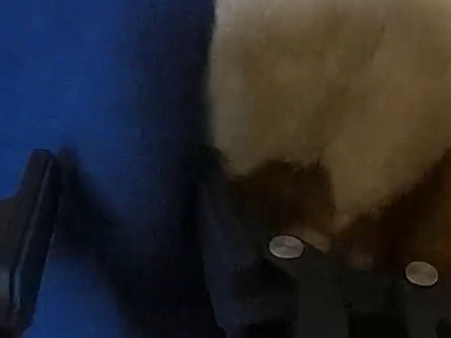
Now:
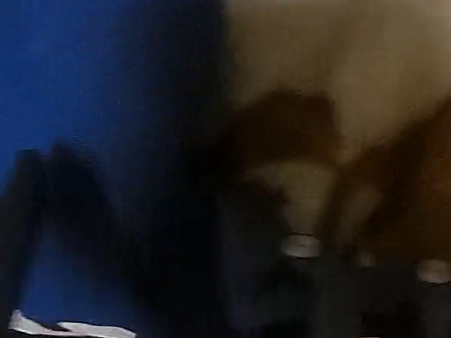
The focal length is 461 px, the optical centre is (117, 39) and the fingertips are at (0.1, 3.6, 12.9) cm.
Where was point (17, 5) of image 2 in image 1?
[26, 77]
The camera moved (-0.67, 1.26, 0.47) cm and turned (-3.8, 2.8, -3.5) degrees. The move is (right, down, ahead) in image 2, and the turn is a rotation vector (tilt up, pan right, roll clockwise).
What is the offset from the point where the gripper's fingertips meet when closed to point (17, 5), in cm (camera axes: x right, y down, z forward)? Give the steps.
Match in image 1: (26, 77)
Lens distortion: small
With the camera's turn undone = (26, 77) rotated by (3.8, -2.8, 3.5) degrees = (1, 40)
Shift in y = 40 - 5 = 35 px
Pixels from centre = 40 - 39 = 1 px
Depth = (focal length * move down - pixels from centre * move ahead) / shift = (461 * 1.26 - 1 * 0.47) / 35 = (580.86 - 0.47) / 35 = 580.39 / 35 = 16.6 cm
Right of the camera = (x - centre x) * depth / focal length = (17 - 117) * 16.6 / 461 = -3.6 cm
Down from the camera = (y - centre y) * depth / focal length = (5 - 39) * 16.6 / 461 = -1.2 cm
From the fingertips = (right, down, depth) - fingertips = (-3.6, -1.2, 16.6) - (0.1, 3.6, 12.9) = (-3.7, -4.8, 3.7) cm
Between the fingers? no
